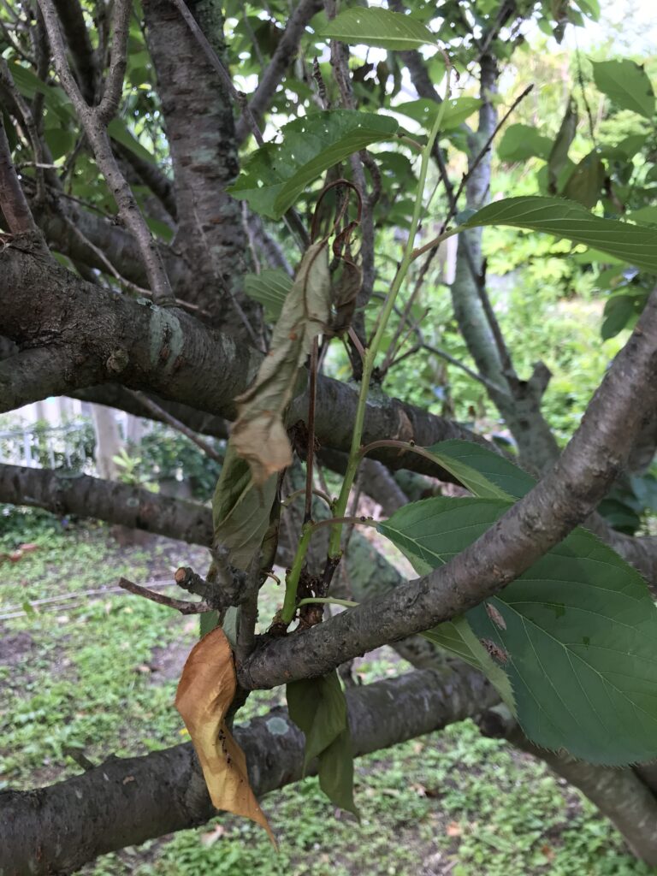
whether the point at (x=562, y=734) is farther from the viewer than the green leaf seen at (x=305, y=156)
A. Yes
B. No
B

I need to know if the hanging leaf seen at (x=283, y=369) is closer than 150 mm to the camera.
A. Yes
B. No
B

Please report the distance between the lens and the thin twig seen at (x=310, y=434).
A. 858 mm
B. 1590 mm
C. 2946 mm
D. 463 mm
D

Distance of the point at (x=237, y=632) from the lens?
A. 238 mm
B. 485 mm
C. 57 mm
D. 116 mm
B

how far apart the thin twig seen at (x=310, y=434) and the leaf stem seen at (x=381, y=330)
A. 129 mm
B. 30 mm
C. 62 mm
C

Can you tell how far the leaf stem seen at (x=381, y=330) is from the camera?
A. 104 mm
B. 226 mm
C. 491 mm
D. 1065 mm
C

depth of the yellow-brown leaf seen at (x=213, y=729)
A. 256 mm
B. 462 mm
B

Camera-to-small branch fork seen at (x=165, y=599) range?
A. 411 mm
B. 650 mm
A

